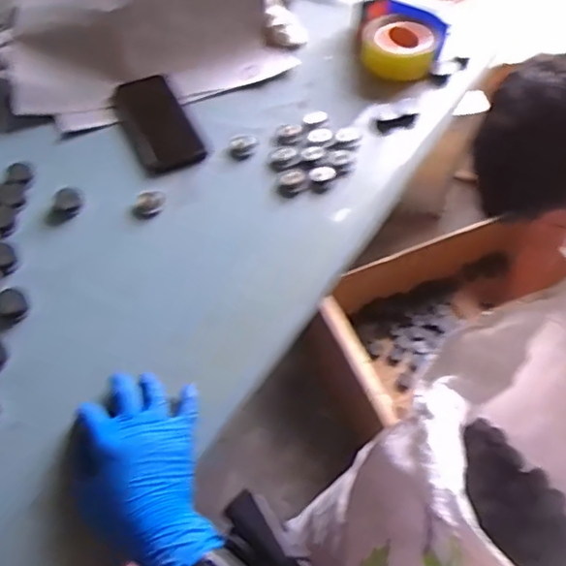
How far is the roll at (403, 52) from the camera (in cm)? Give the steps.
Edge pixels: (359, 47), (437, 47)
Physical span ≈ 10.7 cm
Span in pixels = 437 - 359 = 78 px
Focal length ≈ 600 px
Depth = focal length · physical span / span in pixels = 600 · 10.7 / 78 = 82.3 cm
